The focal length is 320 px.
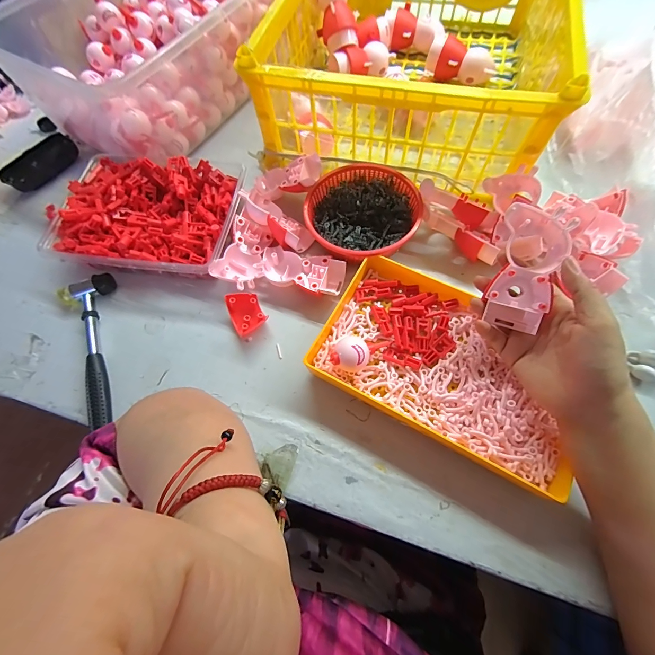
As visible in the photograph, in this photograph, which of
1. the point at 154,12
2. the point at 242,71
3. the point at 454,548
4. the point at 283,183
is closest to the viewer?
the point at 454,548

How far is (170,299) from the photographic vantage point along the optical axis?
1.292 ft

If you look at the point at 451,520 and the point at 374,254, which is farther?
the point at 374,254

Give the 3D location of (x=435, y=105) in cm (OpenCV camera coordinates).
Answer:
(11.2, -22.9, 33.0)

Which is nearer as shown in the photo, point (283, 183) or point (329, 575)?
point (329, 575)

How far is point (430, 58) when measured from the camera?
0.49m

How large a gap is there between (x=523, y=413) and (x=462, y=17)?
0.70 m

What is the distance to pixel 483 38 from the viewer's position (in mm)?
572

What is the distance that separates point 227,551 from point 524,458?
11.44 inches

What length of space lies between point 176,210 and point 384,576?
0.53 m

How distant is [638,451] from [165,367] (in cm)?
42.5

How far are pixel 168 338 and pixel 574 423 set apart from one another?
0.40 m

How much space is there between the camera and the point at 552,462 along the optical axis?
10.93 inches

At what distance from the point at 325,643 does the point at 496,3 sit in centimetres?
91.1

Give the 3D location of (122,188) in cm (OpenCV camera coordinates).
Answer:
(-26.1, -17.7, 40.8)

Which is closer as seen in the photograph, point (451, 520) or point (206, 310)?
point (451, 520)

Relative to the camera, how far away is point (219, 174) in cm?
42.0

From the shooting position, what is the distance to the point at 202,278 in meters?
0.40

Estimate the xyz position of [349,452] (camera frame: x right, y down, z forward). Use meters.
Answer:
(0.021, 0.122, 0.312)

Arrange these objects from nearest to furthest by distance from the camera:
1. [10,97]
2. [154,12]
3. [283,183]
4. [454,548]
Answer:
[454,548] < [283,183] < [154,12] < [10,97]

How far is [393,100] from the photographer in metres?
0.34

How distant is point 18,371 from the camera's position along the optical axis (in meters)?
0.36

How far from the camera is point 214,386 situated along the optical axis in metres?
0.34
